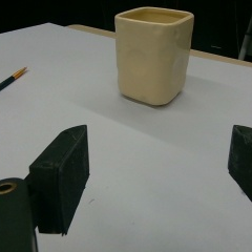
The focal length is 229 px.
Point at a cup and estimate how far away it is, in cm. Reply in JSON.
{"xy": [153, 52], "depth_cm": 26.7}
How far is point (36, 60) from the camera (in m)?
0.450
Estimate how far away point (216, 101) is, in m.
0.335
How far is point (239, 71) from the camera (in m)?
0.418
